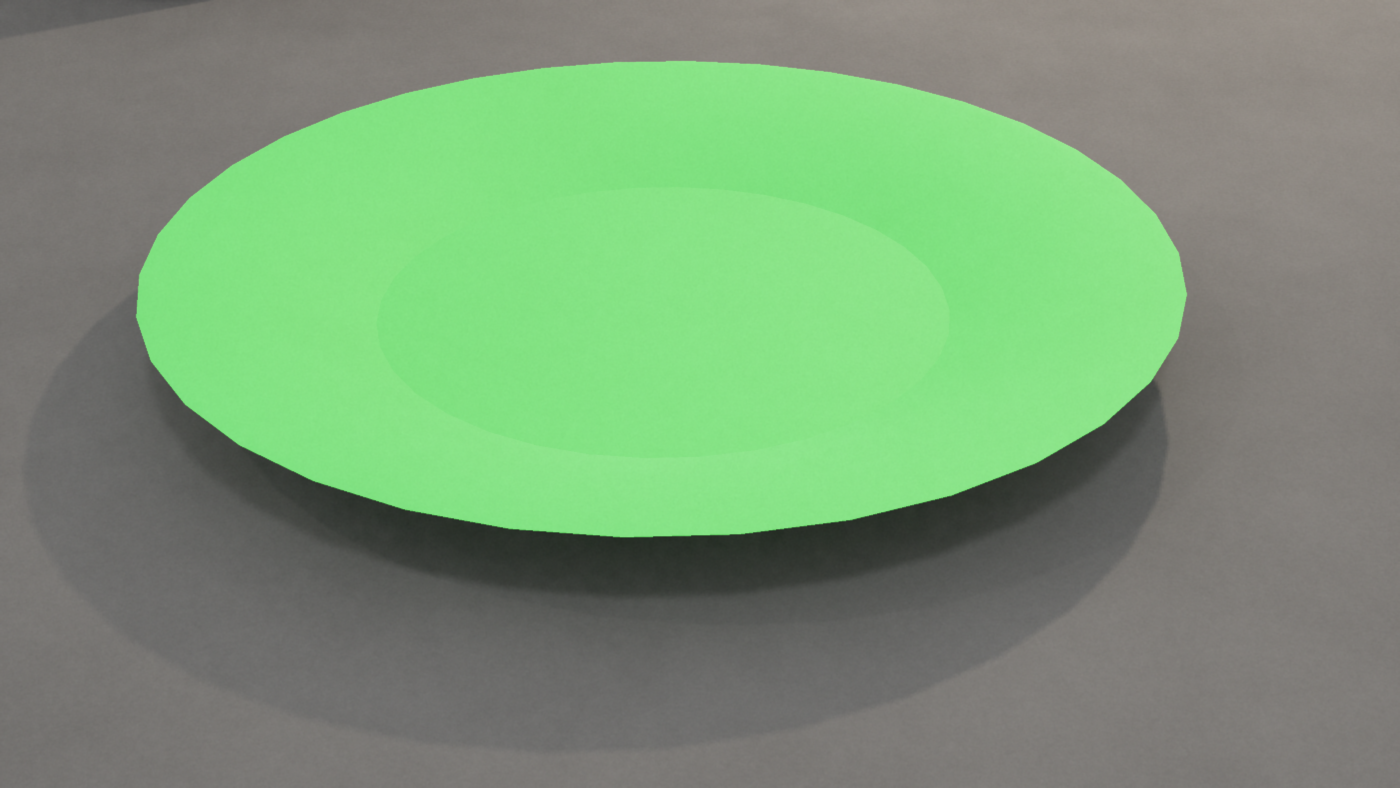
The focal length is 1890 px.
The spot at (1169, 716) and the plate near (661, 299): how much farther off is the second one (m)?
about 0.095 meters
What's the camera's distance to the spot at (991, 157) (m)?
about 0.380 meters
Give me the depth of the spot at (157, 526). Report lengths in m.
about 0.293 meters
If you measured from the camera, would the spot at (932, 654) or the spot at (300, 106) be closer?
the spot at (932, 654)
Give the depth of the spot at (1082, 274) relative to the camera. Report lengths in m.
about 0.338 meters
